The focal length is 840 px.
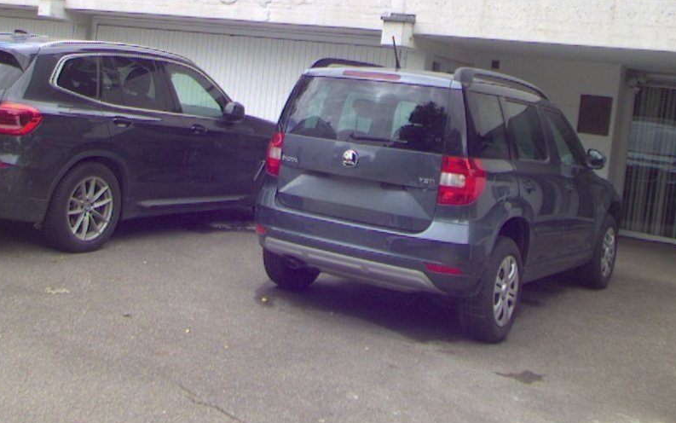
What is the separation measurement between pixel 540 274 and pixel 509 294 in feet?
2.79

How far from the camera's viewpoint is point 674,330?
6.49 m

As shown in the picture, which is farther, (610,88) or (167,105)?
(610,88)

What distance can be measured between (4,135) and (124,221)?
1.39 meters

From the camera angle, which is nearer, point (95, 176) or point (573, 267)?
point (95, 176)

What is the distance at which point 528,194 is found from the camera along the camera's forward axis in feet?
18.5

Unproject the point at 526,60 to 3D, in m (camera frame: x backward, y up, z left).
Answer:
(-10.99, 1.90, -2.44)

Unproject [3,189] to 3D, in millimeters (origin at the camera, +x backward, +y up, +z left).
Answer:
(-5953, 145, 2423)

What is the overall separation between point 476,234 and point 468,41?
463 cm

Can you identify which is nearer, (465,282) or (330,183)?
(465,282)

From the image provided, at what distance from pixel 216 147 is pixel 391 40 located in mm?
2479

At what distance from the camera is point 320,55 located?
10.5 metres

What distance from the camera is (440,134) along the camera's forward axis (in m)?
5.14

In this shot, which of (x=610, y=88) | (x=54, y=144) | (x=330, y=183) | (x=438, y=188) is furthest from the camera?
(x=610, y=88)

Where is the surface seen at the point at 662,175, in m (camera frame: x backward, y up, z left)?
(-11.05, 0.46, -4.13)

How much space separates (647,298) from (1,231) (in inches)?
221

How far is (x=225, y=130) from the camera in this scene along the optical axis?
26.4ft

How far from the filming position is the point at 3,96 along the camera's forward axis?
5929 millimetres

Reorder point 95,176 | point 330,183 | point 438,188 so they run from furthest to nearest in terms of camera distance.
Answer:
point 95,176
point 330,183
point 438,188

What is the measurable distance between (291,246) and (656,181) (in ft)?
25.5

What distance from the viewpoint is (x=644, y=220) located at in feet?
36.6

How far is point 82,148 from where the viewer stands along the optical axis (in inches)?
250

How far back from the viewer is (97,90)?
6.76 meters
